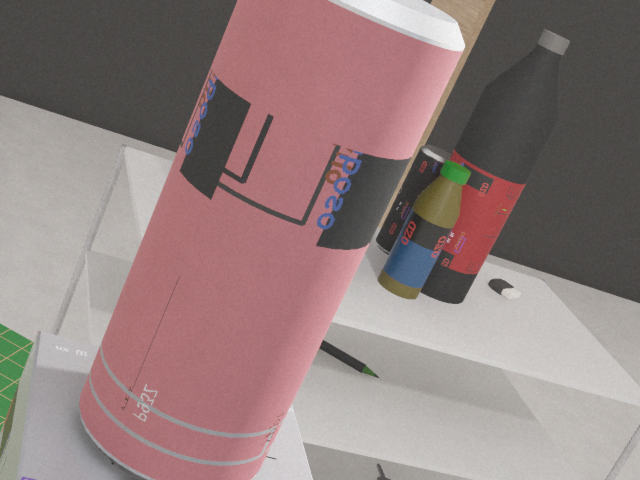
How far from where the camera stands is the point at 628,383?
1.122 m

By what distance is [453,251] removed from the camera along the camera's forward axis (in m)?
1.084

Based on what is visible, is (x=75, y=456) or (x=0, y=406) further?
(x=0, y=406)

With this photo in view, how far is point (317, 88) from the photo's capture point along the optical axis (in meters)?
0.211

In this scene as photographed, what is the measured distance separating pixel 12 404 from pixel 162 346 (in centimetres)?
8.8

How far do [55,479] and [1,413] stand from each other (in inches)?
12.81

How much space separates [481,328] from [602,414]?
202.4 centimetres

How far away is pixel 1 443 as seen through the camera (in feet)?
0.964

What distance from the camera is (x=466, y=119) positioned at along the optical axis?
12.103ft

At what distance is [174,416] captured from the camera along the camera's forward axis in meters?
0.240

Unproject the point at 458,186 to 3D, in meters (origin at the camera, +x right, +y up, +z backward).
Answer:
(0.145, 0.056, -1.034)

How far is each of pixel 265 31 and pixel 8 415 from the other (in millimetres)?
155

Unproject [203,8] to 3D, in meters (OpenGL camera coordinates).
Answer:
(-0.387, 0.770, -3.280)

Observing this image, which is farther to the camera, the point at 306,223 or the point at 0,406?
the point at 0,406

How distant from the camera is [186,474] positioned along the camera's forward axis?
0.807ft

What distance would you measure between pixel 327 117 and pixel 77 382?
0.117 m

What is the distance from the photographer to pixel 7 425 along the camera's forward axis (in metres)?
0.294

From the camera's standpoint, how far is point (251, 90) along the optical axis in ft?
0.711

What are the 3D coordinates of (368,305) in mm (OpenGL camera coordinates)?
(49, -67, -1005)

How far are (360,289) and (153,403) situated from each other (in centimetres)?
80.0

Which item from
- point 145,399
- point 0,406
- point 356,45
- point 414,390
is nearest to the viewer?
point 356,45

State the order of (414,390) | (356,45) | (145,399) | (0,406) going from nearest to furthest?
1. (356,45)
2. (145,399)
3. (0,406)
4. (414,390)
